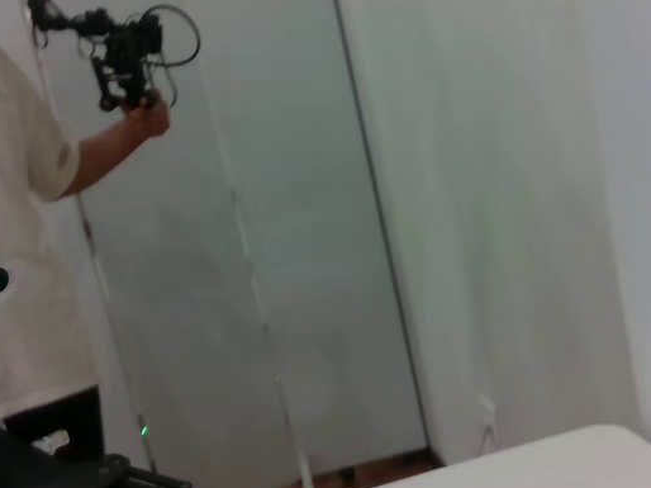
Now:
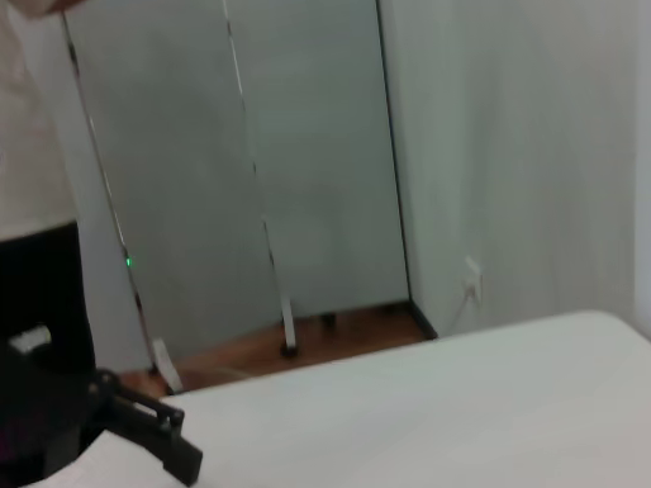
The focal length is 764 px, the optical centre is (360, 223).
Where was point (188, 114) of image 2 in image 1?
[198, 278]
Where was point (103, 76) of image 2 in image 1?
[117, 249]
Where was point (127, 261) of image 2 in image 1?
[142, 430]
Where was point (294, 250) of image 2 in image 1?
[308, 404]
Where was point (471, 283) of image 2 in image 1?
[488, 421]
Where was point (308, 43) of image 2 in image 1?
[309, 203]
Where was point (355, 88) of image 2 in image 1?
[356, 240]
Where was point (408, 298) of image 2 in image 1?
[426, 445]
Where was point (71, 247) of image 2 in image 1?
[92, 413]
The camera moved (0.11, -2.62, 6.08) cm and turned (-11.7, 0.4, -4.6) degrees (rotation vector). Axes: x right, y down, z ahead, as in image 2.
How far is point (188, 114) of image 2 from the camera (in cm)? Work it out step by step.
In image 1: (198, 278)
Lens distortion: small
Without the rotation = (198, 278) rotated by (11.7, -0.4, 4.6) degrees = (193, 108)
Disparity in y = 108 - 114 = -6 px, too small to triangulate
Depth ≈ 189.9 cm
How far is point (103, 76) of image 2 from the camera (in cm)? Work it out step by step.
In image 1: (117, 249)
Lens distortion: small
Without the rotation = (117, 249) rotated by (11.7, -0.4, 4.6) degrees = (112, 71)
Disparity in x = 112 - 103 = 9 px, too small to triangulate
Depth ≈ 184.2 cm
